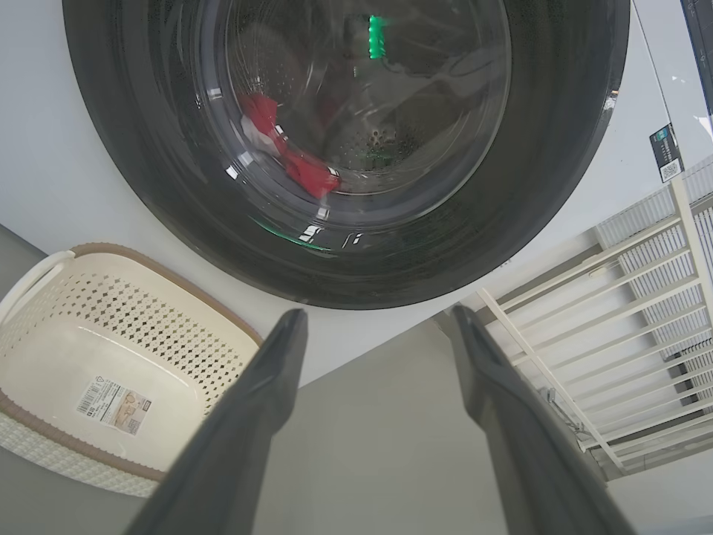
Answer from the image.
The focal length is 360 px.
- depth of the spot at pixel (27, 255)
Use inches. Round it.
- 20 inches.
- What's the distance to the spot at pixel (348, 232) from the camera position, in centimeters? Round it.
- 46 centimeters.
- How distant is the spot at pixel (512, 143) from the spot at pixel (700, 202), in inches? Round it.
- 62 inches.
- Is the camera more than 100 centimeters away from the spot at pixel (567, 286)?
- Yep.
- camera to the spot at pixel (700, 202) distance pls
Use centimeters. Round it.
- 134 centimeters.
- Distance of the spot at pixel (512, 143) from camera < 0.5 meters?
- Yep.
